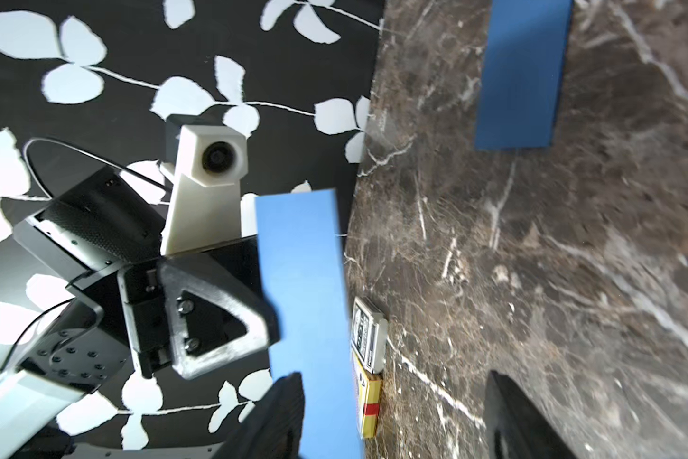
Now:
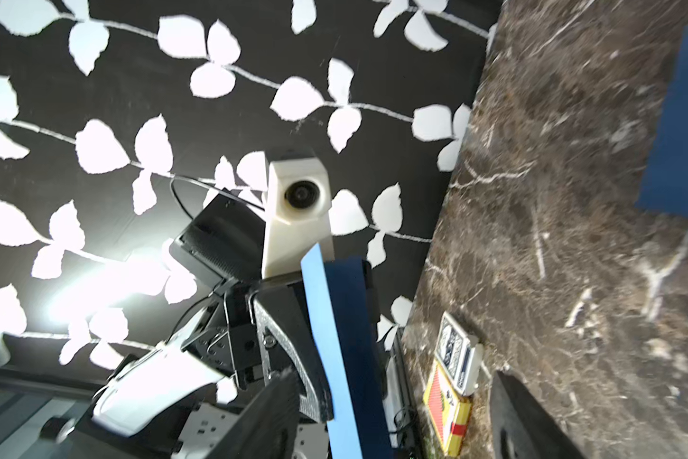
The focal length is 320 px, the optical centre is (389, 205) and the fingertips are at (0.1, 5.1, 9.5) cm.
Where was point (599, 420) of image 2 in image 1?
[467, 356]
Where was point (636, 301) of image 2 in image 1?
[484, 237]
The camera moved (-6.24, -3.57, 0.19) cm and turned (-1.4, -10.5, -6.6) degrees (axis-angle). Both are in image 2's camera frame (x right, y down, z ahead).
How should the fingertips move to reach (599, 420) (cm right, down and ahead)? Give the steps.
Same point in image 1: (467, 356)
Lens distortion: small
With the camera's turn undone = (467, 356) rotated by (1.4, 10.5, 6.6) degrees = (512, 367)
Shift in x = 512 − 599 = -87 px
Pixels from centre = 512 − 389 = 123 px
Depth = (focal length × move right − pixels from centre × move ahead) / shift = (320 × (-6.24) − 123 × 0.19) / (-87) = (-1996.8 − 23.37) / (-87) = -2020.17 / (-87) = 23.2 cm
Right of the camera ≈ 15.3 cm
Down from the camera ≈ 14.6 cm
Offset = (right, down, depth) − fingertips = (15.3, 14.6, 23.2) − (0.1, 5.1, 9.5) = (15.2, 9.5, 13.7) cm
Between the fingers? no
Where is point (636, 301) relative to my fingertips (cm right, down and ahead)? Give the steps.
Same point in image 1: (484, 237)
Lens distortion: small
With the camera's turn undone = (484, 237) rotated by (1.4, 10.5, 6.6) degrees = (547, 246)
Shift in x = 547 − 636 = -89 px
Pixels from centre = 547 − 389 = 158 px
Depth = (focal length × move right − pixels from centre × move ahead) / shift = (320 × (-6.24) − 158 × 0.19) / (-89) = (-1996.8 − 30.02) / (-89) = -2026.82 / (-89) = 22.8 cm
Right of the camera ≈ 17.7 cm
Down from the camera ≈ 6.4 cm
Offset = (right, down, depth) − fingertips = (17.7, 6.4, 22.8) − (0.1, 5.1, 9.5) = (17.6, 1.3, 13.3) cm
Between the fingers? no
